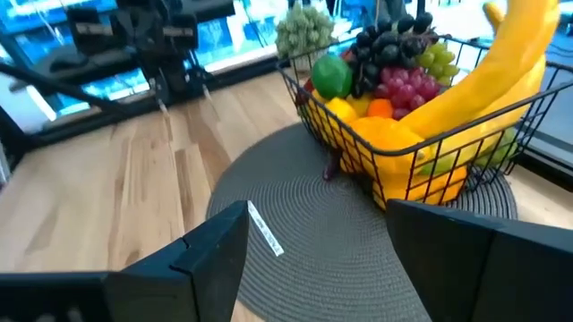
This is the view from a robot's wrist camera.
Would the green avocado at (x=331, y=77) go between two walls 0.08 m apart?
yes

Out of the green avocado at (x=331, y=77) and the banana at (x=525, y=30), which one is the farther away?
green avocado

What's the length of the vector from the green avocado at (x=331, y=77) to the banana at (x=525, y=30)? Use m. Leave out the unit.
0.192

